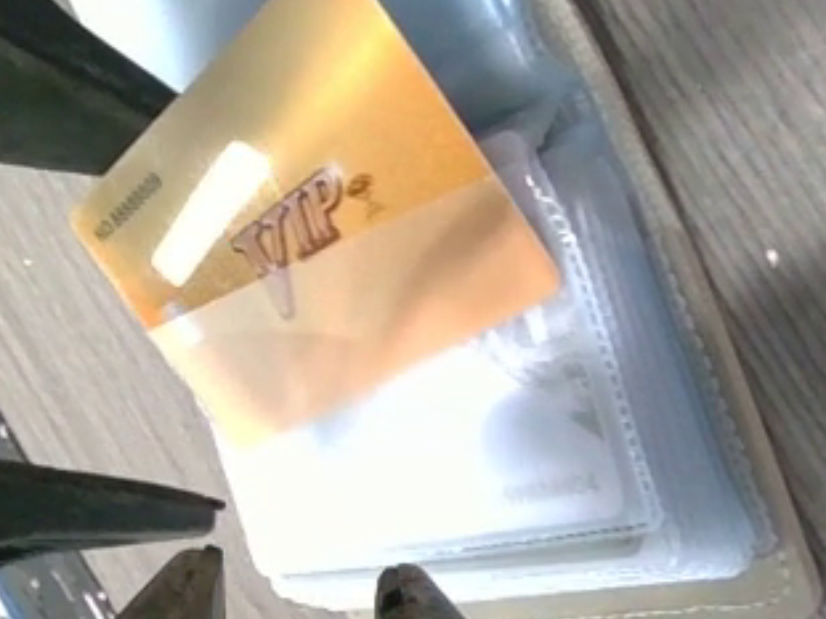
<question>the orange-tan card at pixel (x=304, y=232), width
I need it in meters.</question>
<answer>0.051</answer>
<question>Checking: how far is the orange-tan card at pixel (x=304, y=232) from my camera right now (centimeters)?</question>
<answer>16.7</answer>
